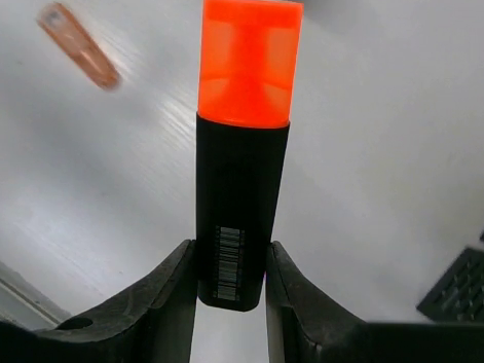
the orange highlighter located at (57, 20) real-world length:
0.088 m
the orange highlighter located at (57, 20) breadth:
0.024 m
